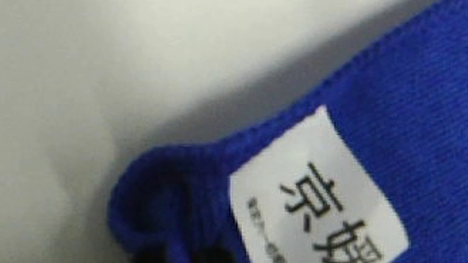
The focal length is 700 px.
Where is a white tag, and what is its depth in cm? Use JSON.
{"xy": [317, 226], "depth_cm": 12.9}
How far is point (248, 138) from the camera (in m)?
0.122
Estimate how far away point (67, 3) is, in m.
0.111
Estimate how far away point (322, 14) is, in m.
0.127
